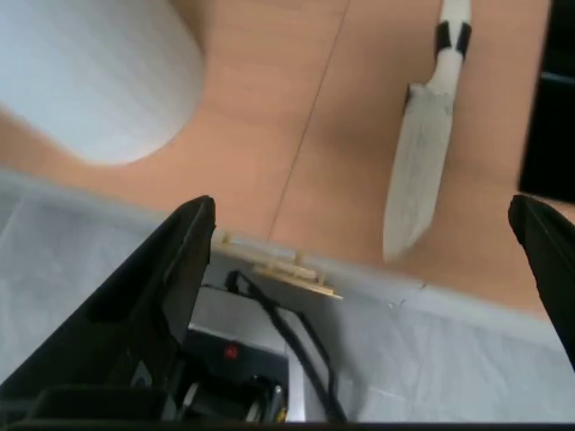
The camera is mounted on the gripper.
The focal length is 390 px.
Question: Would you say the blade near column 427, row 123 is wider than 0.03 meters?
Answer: Yes

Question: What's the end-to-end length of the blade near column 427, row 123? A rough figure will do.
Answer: 0.15 meters

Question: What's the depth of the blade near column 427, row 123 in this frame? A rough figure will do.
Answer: 0.36 meters

